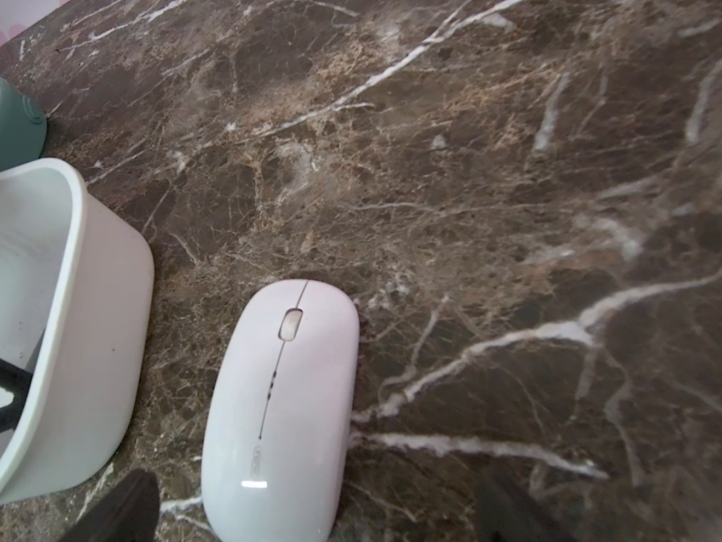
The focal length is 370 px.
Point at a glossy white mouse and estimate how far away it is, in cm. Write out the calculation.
Location: (282, 401)
Edges: (209, 411), (348, 433)
Apparent span = sqrt((348 - 209)^2 + (433 - 411)^2) = 141 px
Real span: about 5.8 cm
Distance = focal length * real span / apparent span = 370 * 5.8 / 141 = 15.2 cm
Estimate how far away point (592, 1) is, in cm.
18.5
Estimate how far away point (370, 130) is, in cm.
21.0
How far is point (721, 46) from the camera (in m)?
0.157
